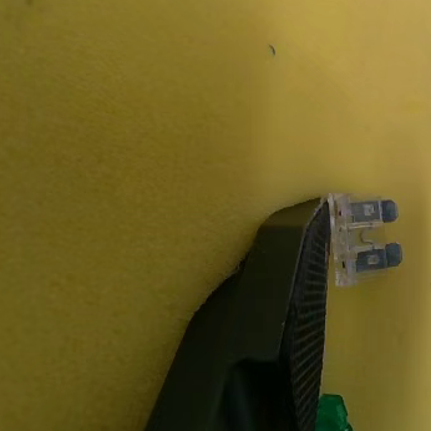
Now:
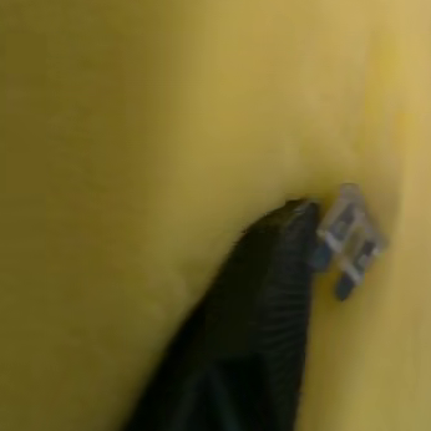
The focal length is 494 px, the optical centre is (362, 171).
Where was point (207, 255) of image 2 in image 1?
moved
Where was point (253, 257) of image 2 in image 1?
on the gripper
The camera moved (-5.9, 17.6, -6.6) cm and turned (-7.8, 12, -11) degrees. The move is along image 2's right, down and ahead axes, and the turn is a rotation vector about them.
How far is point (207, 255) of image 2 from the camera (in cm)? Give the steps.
Match in image 1: it moved, so can't triangulate
Depth by eye ≈ 6.3 cm
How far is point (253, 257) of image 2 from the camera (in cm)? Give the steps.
Match in image 1: it moves with the camera, so can't triangulate
Depth by eye ≈ 6.6 cm
